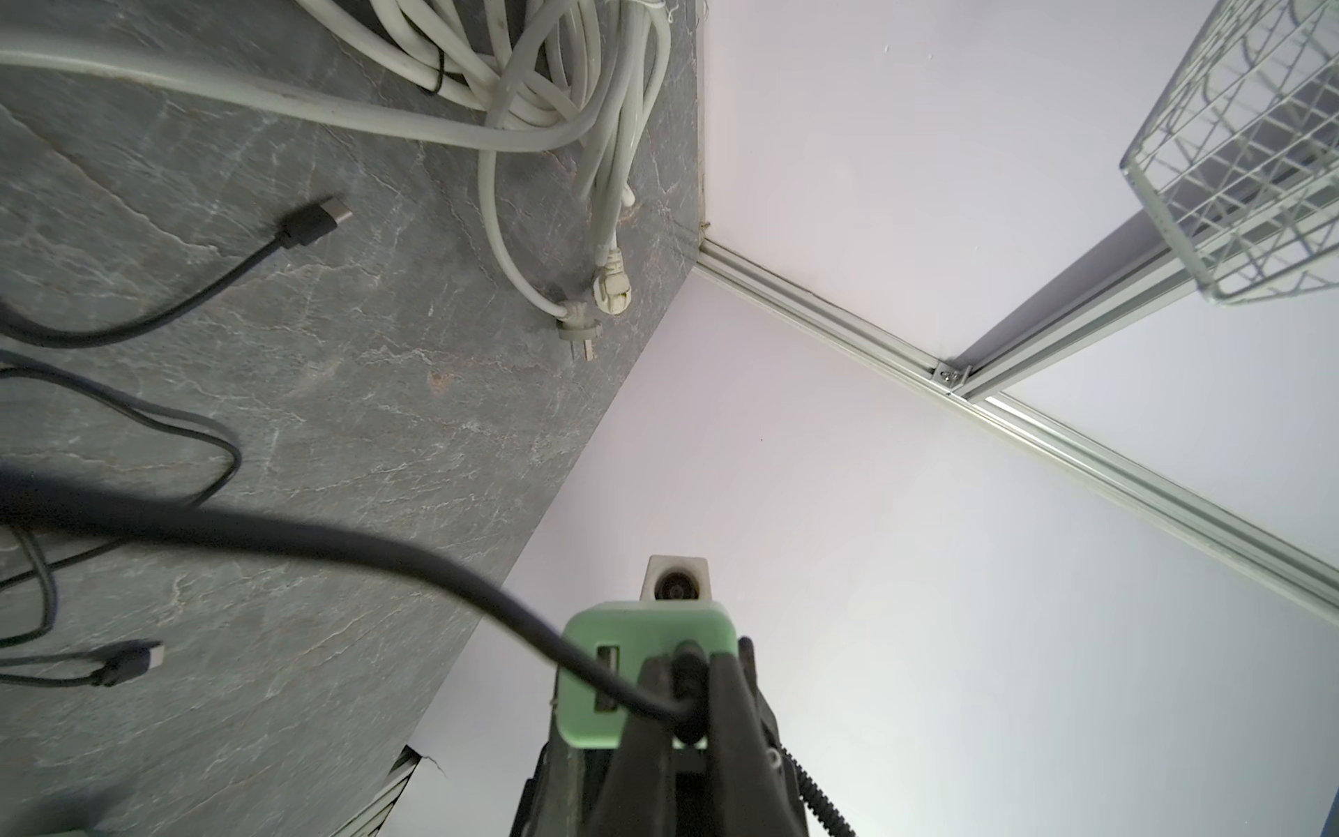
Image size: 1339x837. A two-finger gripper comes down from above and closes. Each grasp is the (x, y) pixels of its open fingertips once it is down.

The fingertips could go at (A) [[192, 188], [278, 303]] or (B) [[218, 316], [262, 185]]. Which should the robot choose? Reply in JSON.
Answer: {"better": "A", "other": "slips"}

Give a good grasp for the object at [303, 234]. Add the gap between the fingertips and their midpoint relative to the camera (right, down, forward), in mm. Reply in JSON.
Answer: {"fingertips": [[217, 208], [276, 291]], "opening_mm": 32, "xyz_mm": [-141, -49, 155]}

